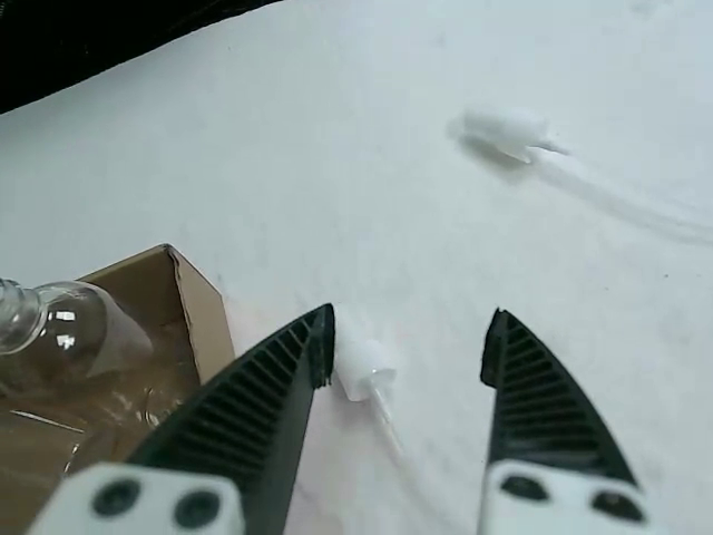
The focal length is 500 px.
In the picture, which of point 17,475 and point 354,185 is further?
point 354,185

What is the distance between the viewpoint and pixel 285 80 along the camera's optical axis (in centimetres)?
36.8

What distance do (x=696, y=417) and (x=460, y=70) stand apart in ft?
0.806

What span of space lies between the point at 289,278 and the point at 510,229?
12.1 centimetres

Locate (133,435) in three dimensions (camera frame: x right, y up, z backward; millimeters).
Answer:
(-110, -79, -239)

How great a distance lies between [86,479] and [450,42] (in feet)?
1.164

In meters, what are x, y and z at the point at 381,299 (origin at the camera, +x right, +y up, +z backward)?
(0.009, -0.016, -0.255)

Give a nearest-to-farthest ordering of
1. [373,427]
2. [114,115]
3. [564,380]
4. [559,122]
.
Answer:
[564,380] < [373,427] < [559,122] < [114,115]

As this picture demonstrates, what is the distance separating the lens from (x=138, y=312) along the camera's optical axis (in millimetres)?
247

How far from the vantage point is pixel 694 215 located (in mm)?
247

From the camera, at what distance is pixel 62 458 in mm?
236

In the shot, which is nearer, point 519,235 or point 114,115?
point 519,235

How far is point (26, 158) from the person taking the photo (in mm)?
381

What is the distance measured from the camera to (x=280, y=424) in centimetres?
9.7

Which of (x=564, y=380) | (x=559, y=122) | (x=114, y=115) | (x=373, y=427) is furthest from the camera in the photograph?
(x=114, y=115)

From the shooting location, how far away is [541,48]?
33.5 cm

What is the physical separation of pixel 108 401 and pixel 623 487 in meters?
0.237

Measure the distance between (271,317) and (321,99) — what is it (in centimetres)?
16.8

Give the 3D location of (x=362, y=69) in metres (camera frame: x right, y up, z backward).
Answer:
(-0.002, 0.141, -0.359)

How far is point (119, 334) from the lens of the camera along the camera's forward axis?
0.185 metres

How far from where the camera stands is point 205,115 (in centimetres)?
36.6

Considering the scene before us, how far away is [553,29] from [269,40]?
0.698ft

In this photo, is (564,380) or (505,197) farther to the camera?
(505,197)
